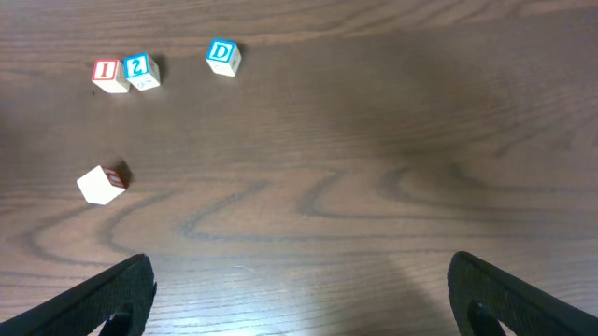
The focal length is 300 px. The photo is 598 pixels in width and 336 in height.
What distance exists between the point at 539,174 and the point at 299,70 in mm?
300

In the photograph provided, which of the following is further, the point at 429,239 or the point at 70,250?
the point at 70,250

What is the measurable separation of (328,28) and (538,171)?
30.1 centimetres

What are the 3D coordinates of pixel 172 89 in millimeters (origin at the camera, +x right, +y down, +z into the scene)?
(-160, -100, 391)

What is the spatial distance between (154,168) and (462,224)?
35.9cm

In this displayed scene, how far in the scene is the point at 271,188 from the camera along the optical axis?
0.35 m

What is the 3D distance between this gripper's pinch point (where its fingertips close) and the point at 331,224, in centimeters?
24.6

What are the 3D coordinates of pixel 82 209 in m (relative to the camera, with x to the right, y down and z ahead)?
(-0.256, 0.052, 0.360)

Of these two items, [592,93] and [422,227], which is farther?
[592,93]

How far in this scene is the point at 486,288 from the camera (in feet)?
0.24

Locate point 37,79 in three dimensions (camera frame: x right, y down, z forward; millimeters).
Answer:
(-353, -119, 410)

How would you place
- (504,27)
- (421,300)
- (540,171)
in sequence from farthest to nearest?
1. (504,27)
2. (540,171)
3. (421,300)

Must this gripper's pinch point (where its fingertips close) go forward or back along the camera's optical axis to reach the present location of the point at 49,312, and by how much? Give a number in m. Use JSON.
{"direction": "back", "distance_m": 0.031}

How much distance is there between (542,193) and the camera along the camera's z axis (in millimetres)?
327

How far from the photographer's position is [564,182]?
12.94 inches

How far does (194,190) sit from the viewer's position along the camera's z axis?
0.36m

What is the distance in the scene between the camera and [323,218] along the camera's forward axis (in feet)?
1.11

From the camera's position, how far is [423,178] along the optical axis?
340 mm

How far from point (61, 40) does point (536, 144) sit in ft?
2.06

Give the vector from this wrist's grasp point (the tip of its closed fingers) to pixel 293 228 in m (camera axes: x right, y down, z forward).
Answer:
(-0.002, 0.034, 0.243)

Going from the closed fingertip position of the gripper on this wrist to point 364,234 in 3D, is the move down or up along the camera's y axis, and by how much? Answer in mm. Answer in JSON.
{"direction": "down", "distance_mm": 40}

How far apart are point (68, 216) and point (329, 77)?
0.36 meters

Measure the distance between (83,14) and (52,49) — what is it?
67 mm

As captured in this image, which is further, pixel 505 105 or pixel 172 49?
pixel 172 49

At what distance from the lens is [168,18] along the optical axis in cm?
41.8

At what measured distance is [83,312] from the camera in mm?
70

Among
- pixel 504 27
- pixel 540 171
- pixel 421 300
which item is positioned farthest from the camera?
pixel 504 27
